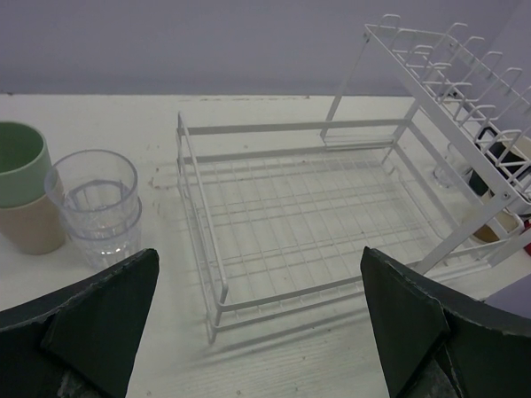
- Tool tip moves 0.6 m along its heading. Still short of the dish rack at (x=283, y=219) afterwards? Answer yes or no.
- No.
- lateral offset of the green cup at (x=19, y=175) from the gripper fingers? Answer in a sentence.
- The lateral move that lines the hand up with the green cup at (x=19, y=175) is 0.223 m left.
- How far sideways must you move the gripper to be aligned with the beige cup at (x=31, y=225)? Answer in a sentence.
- Lining my fingers up with the beige cup at (x=31, y=225) takes a sideways move of 0.249 m left.
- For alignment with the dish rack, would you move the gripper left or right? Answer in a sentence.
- Aligning the TCP with the dish rack requires a shift to the right.
